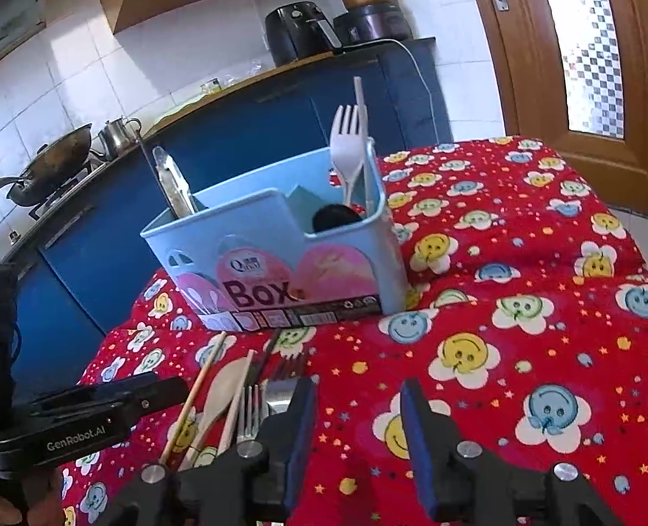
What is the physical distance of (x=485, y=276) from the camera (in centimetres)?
23.5

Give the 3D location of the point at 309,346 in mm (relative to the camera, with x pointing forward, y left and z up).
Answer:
(224, 11, -58)

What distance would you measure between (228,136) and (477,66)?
1109 millimetres

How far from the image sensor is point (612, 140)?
870mm

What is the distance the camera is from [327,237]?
0.649 feet

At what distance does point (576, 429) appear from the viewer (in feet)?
0.343

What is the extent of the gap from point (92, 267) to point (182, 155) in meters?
0.344

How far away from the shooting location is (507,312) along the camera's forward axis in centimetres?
17.6

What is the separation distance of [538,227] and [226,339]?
278mm

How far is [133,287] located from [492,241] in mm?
782

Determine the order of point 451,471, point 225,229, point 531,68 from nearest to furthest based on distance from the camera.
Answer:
point 451,471 → point 225,229 → point 531,68

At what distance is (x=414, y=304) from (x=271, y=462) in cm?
19.7

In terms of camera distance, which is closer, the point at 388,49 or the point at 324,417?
the point at 324,417

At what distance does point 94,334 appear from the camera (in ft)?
2.180

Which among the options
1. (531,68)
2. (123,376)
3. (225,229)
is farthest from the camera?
(531,68)

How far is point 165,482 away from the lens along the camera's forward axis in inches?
2.32

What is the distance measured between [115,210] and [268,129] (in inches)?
18.20

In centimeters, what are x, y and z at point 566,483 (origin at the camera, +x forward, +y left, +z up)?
(4.8, -5.7, -5.0)

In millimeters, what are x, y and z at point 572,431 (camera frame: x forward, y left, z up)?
(105, -114, -75)

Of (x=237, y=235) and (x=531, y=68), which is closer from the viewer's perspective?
(x=237, y=235)

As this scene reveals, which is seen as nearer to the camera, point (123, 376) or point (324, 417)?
point (324, 417)

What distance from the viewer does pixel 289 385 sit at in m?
0.188

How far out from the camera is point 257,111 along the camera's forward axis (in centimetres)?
83.9
